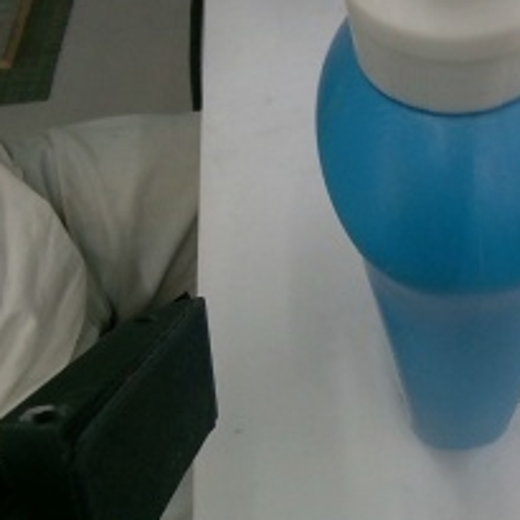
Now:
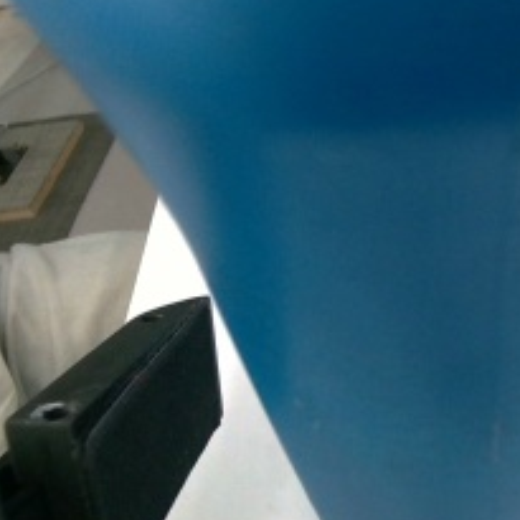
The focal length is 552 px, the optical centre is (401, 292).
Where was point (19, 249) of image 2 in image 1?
[56, 135]
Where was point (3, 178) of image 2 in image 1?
out of view
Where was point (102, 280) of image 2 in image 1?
[136, 163]
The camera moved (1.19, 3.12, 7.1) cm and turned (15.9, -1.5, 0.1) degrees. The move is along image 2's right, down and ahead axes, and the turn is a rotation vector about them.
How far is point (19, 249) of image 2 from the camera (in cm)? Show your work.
Same point in image 1: (56, 135)
Lens distortion: small
Corrected for the turn = (56, 135) rotated by (-15.9, 1.5, -0.1) degrees = (88, 294)
Disparity in x = 88 - 19 = 69 px
Pixels from centre = 88 - 401 = -313 px
Depth = (focal length * move right - pixels from centre * move ahead) / disparity = (552 * 1.19 - (-313) * 7.1) / 69 = (656.88 - (-2222.3)) / 69 = 2879.18 / 69 = 41.7 cm
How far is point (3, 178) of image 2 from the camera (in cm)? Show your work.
Same point in image 1: out of view, so can't triangulate
Estimated depth ≈ 138.8 cm
